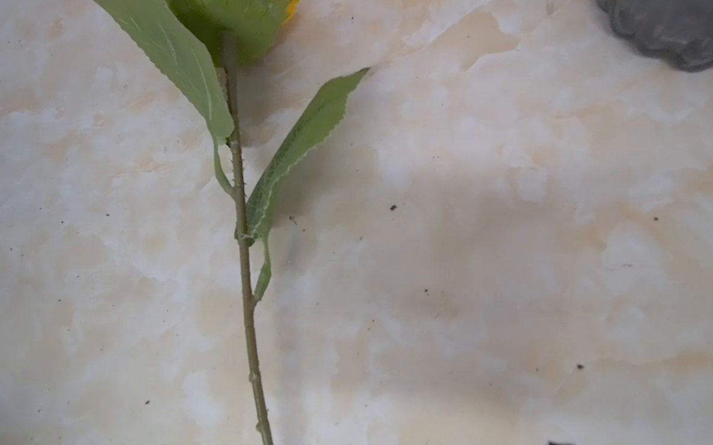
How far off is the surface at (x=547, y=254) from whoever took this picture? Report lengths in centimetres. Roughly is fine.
18 cm.
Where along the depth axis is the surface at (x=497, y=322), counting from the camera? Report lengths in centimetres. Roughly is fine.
17 cm.
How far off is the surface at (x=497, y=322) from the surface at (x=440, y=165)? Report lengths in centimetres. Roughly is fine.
7 cm.
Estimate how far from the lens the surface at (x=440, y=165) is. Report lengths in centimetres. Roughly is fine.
20 cm.
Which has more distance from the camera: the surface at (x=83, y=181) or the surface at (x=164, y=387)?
The surface at (x=83, y=181).
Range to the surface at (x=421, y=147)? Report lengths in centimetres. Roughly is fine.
20 cm.
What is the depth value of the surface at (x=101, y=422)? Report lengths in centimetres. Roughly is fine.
19 cm.
